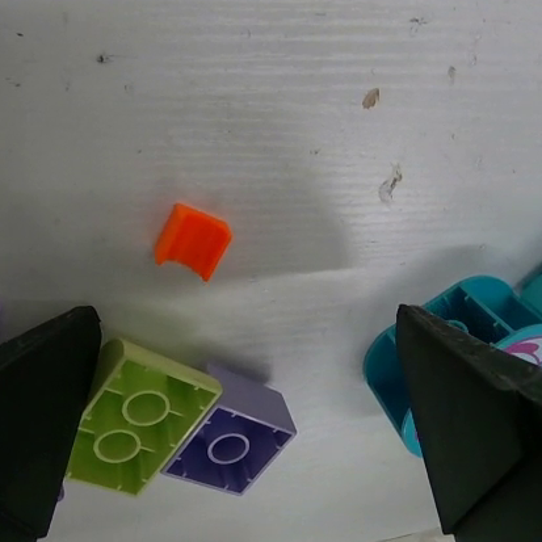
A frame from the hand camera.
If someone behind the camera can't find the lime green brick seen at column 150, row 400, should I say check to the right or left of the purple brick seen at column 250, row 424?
left
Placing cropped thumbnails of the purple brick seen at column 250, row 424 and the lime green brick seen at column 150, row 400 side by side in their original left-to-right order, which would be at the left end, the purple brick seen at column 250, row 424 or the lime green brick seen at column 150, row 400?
the lime green brick
